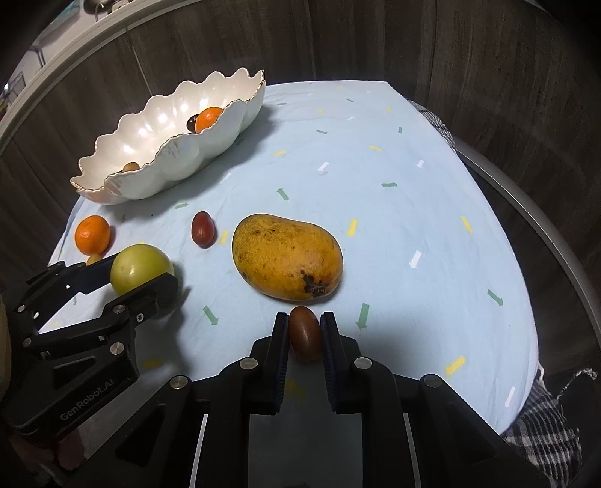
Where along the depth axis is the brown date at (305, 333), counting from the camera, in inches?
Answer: 4.3
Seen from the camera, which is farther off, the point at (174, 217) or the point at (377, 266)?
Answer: point at (174, 217)
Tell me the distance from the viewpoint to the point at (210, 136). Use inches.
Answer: 6.9
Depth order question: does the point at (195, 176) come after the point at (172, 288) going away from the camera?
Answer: yes
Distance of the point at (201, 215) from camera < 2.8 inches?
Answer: no
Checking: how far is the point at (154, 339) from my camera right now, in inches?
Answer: 5.2
